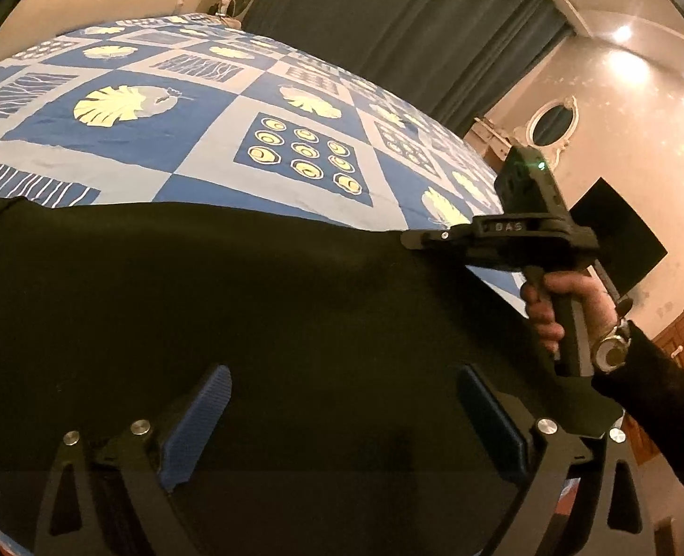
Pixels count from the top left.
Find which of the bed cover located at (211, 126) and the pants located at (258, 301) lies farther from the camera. The bed cover.
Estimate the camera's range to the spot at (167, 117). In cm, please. 22.0 cm.
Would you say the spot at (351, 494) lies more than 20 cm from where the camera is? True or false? False.
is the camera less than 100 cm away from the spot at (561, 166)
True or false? False.
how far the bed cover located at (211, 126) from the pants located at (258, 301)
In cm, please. 22.1 cm.
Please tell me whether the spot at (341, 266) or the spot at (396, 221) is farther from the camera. The spot at (396, 221).
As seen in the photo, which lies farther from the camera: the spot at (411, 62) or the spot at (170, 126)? The spot at (411, 62).
